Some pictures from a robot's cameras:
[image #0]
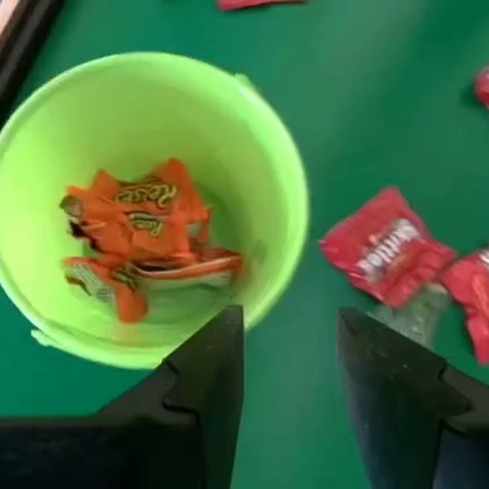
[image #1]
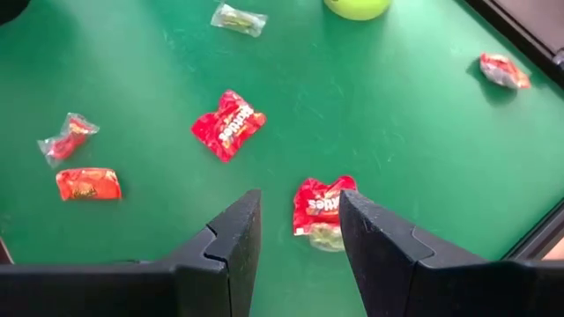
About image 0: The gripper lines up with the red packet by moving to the right.
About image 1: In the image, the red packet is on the left.
